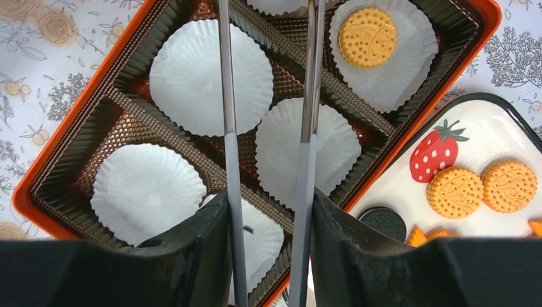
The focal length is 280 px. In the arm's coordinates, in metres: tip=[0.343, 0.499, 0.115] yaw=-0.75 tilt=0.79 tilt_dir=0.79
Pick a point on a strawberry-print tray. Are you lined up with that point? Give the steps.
Strawberry-print tray: at (477, 134)
Where the gripper would land if lowered vertically: (270, 169)
Error right in the picture ≈ 0.191 m
Error up in the picture ≈ 0.029 m
Picture right, in the arm's axes = (cos(yaw), sin(yaw)) = (cos(-0.75), sin(-0.75)) = (0.732, -0.682)
Picture up, in the arm's axes = (-sin(yaw), cos(yaw)) = (0.682, 0.732)
Move = error right × picture right + error up × picture up = 0.191 × (0.732, -0.682) + 0.029 × (0.682, 0.732) = (0.160, -0.109) m
Target = tip + move = (0.343, 0.499) + (0.160, -0.109) = (0.503, 0.390) m
Length of the move = √(0.160² + (-0.109)²) = 0.194 m
Lined up (within 0.02 m)? 0.194 ≥ 0.02, so no
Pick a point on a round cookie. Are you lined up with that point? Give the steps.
Round cookie: at (456, 185)
Where the gripper would land if lowered vertically: (270, 169)
Error right in the picture ≈ 0.168 m
Error up in the picture ≈ -0.017 m
Picture right, in the arm's axes = (cos(yaw), sin(yaw)) = (cos(-0.75), sin(-0.75)) = (0.732, -0.682)
Picture up, in the arm's axes = (-sin(yaw), cos(yaw)) = (0.682, 0.732)
Move = error right × picture right + error up × picture up = 0.168 × (0.732, -0.682) + (-0.017) × (0.682, 0.732) = (0.111, -0.127) m
Target = tip + move = (0.343, 0.499) + (0.111, -0.127) = (0.454, 0.372) m
Length of the move = √(0.111² + (-0.127)²) = 0.169 m
Lined up (within 0.02 m)? 0.169 ≥ 0.02, so no
